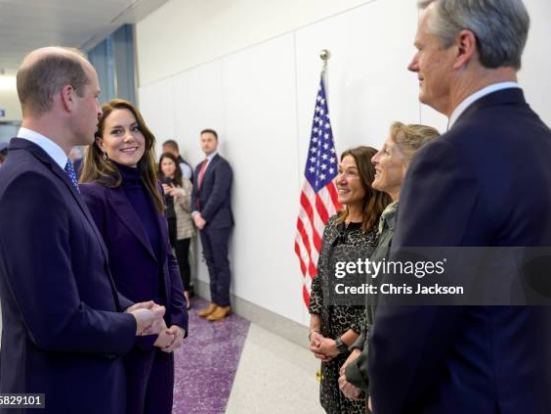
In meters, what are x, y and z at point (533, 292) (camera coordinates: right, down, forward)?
(0.47, 0.15, 0.91)

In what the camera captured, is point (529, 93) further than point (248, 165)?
No

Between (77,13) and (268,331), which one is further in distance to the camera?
(77,13)

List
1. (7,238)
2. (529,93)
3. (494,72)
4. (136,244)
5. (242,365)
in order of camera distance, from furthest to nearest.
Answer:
(242,365) → (529,93) → (136,244) → (7,238) → (494,72)

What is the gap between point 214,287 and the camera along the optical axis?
16.1 ft

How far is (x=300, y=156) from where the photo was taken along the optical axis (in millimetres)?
3838

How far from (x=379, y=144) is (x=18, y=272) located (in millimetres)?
2382

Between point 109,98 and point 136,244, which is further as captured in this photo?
point 109,98

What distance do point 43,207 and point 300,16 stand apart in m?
3.02

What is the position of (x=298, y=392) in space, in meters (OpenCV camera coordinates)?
(0.14, 1.16, 3.14)

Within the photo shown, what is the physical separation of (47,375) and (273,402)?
2.03m

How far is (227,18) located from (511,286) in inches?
170

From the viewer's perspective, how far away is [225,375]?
3457mm

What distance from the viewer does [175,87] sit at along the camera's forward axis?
5725mm

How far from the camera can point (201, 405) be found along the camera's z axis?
9.88ft

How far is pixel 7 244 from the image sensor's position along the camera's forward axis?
1144 mm

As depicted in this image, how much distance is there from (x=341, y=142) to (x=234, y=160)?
1.51 meters

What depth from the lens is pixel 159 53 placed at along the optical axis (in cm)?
616

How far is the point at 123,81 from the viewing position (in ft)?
23.0

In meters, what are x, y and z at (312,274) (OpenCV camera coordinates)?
(0.24, 0.44, 3.32)

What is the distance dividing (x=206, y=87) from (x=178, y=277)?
332 cm

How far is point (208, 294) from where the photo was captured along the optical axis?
5398mm

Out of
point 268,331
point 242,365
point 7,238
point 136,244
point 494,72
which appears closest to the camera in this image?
point 494,72
